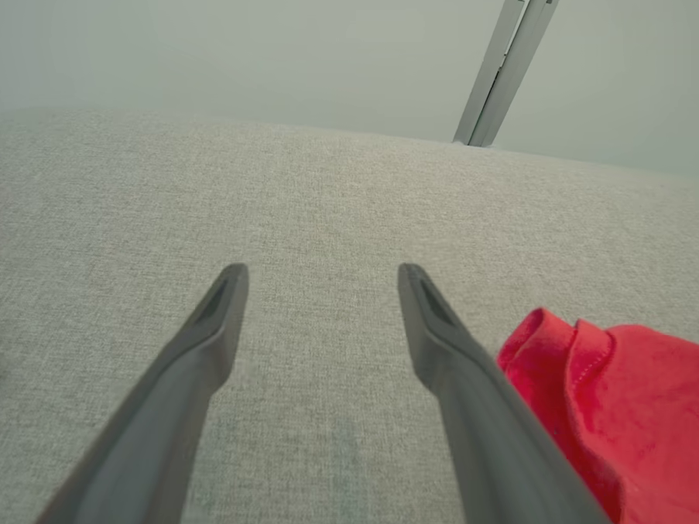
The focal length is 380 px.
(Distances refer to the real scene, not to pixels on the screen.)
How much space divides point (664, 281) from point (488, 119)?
0.488 m

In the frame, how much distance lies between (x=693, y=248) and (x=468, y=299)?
0.692ft

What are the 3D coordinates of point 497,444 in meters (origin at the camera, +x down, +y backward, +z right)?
(0.030, -0.065, 0.024)

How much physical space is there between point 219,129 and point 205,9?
33.0cm

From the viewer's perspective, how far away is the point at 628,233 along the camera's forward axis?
11.58 inches

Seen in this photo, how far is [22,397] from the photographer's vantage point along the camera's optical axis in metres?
0.133

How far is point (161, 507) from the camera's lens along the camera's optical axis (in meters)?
0.056

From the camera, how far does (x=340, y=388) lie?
0.163 metres

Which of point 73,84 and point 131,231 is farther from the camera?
point 73,84

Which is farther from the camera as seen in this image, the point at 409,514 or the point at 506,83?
the point at 506,83

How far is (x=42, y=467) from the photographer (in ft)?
0.394

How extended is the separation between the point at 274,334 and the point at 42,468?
3.93 inches

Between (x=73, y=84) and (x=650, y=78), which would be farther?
(x=650, y=78)

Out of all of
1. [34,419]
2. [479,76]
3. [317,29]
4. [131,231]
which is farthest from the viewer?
[479,76]

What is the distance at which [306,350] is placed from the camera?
172 mm

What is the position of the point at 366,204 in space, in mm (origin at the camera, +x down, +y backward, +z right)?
(-40, -262, 11)

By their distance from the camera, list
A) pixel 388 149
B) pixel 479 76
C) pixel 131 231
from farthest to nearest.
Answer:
pixel 479 76 → pixel 388 149 → pixel 131 231

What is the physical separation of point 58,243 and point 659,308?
1.142ft

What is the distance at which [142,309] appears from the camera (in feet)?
0.559

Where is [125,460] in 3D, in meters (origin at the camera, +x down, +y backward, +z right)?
(0.030, -0.054, -0.034)

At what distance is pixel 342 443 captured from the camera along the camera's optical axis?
0.148 meters

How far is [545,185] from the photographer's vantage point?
0.335 m

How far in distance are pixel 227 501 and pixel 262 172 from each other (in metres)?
0.208
